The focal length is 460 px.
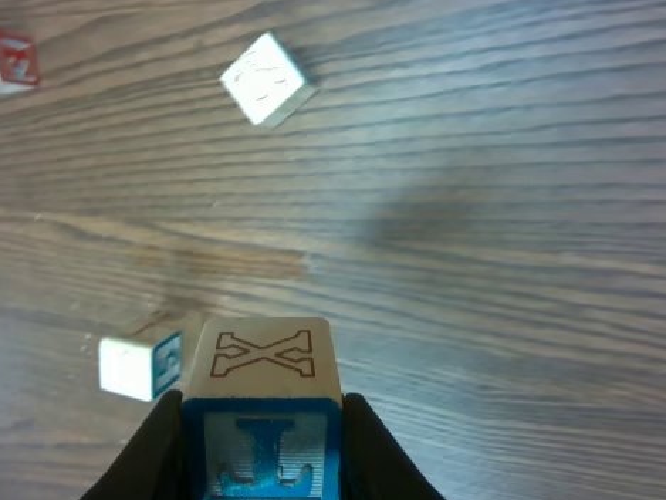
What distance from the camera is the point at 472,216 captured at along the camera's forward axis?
0.757ft

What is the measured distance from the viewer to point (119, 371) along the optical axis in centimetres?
22.4

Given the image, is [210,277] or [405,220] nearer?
[405,220]

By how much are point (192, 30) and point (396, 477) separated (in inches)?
9.71

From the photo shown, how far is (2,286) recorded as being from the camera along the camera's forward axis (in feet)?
1.007

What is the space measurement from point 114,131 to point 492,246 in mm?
220

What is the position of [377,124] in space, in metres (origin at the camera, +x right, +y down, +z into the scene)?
(0.021, -0.062, 0.231)

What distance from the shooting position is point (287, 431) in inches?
3.31

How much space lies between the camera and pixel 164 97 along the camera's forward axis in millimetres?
252

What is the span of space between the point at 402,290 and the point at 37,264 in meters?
0.244

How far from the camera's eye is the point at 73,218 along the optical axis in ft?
0.923

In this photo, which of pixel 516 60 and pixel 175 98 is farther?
pixel 175 98

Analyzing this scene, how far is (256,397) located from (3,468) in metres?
0.398

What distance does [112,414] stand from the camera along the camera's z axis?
0.308 metres

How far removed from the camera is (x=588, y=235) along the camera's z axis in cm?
22.2

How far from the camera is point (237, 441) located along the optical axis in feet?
0.274

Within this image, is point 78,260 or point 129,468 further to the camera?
point 78,260

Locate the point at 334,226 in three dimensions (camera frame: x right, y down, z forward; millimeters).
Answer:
(0, -12, 246)

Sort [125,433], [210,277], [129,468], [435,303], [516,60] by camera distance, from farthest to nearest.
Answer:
1. [125,433]
2. [210,277]
3. [435,303]
4. [516,60]
5. [129,468]

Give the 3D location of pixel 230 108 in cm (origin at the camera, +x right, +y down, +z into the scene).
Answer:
(-5.6, -7.7, 24.5)

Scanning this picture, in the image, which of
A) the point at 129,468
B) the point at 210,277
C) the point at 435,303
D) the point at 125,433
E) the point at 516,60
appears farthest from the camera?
the point at 125,433

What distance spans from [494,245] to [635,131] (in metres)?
0.073

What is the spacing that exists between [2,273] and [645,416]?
0.395 meters
